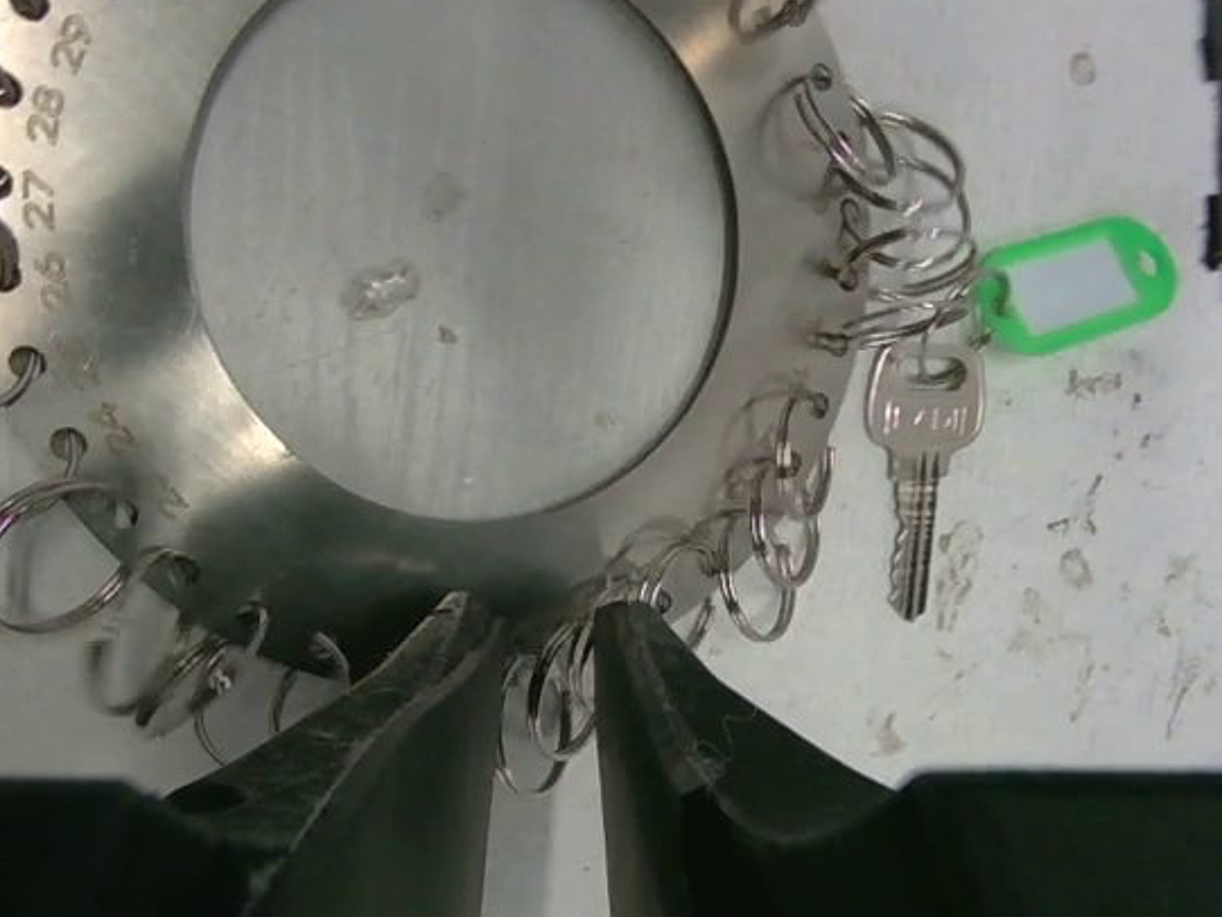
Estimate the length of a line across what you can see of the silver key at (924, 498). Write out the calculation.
Physical span: about 5.0 cm
Endpoints: (924, 348), (924, 610)
Apparent span = 610 - 348 = 262 px
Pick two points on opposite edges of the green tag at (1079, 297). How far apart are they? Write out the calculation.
Physical span: about 2.2 cm
Endpoints: (1062, 232), (1092, 341)
Apparent span = sqrt((1092 - 1062)^2 + (341 - 232)^2) = 113 px
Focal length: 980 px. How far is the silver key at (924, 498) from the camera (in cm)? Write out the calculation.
Distance = focal length * physical span / apparent span = 980 * 5.0 / 262 = 18.7 cm
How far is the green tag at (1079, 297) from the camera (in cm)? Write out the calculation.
Distance = focal length * physical span / apparent span = 980 * 2.2 / 113 = 19.1 cm
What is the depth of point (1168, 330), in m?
0.206
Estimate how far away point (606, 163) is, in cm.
15.6
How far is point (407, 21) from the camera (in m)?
0.142
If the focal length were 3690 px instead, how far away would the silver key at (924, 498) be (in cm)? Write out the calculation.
Distance = focal length * physical span / apparent span = 3690 * 5.0 / 262 = 70.4 cm
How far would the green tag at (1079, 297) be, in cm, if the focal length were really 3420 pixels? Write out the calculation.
Distance = focal length * physical span / apparent span = 3420 * 2.2 / 113 = 66.6 cm
